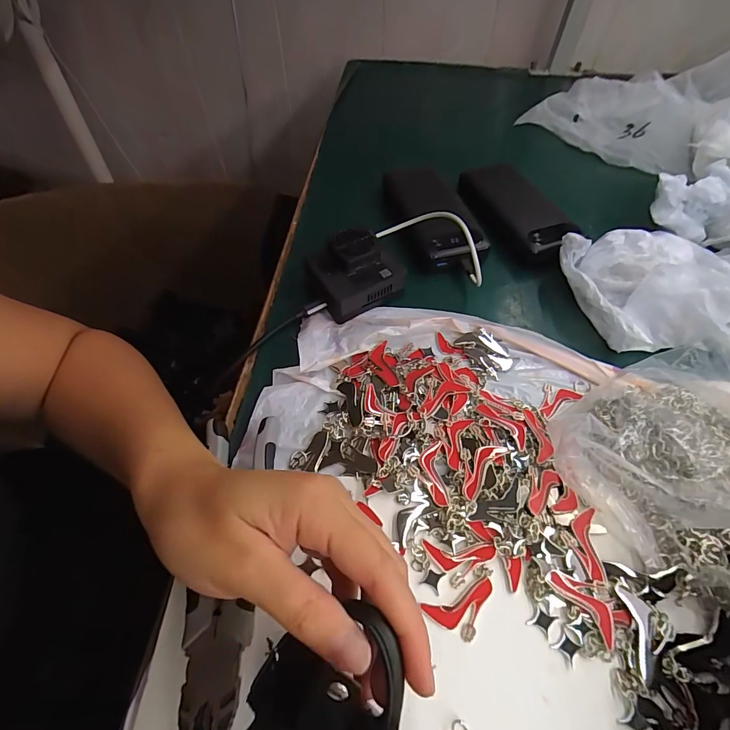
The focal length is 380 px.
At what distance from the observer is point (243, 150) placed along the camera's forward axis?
3.325ft

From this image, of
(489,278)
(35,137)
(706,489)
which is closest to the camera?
(706,489)

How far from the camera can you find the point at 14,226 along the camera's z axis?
888mm

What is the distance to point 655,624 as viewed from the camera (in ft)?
0.74

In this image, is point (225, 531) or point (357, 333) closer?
point (225, 531)

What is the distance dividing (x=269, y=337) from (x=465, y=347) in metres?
0.17

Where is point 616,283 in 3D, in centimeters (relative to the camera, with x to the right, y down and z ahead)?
(22.7, -7.3, 34.8)

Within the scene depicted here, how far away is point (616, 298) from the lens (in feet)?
1.15

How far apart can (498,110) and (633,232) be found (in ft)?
1.96

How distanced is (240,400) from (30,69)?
86.7 cm

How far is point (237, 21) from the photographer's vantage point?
0.70m

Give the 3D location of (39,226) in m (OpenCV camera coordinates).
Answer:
(-0.757, -0.323, 0.896)

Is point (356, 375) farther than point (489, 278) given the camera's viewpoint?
No

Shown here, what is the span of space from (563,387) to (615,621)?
6.54 inches

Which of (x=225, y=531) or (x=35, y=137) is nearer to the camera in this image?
(x=225, y=531)

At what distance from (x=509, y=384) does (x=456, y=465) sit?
0.303ft

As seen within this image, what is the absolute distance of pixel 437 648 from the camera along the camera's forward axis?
0.741ft

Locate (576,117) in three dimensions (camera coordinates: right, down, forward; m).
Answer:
(0.301, -0.352, 0.548)

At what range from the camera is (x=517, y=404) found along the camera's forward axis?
0.31m

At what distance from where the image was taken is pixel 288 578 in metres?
0.14

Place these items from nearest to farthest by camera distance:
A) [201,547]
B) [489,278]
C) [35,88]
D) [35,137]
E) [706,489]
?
[201,547], [706,489], [489,278], [35,88], [35,137]

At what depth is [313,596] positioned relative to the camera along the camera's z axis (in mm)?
144

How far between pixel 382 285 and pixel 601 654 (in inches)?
11.81
